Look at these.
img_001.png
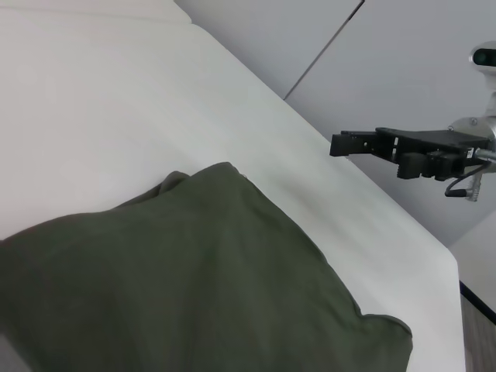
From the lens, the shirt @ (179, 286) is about eleven inches away.
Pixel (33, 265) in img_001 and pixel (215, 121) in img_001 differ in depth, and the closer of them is pixel (33, 265) in img_001.
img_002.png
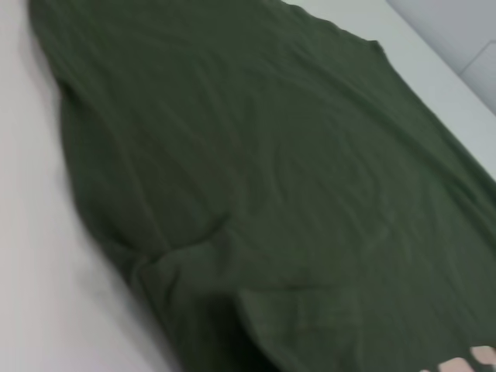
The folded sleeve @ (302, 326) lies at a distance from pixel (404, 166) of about eleven inches.
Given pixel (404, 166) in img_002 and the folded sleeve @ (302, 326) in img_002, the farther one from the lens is pixel (404, 166) in img_002.
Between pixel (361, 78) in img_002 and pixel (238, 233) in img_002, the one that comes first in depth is pixel (238, 233) in img_002.
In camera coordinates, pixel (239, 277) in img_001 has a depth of thirteen inches.
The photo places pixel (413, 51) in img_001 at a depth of thirty inches.
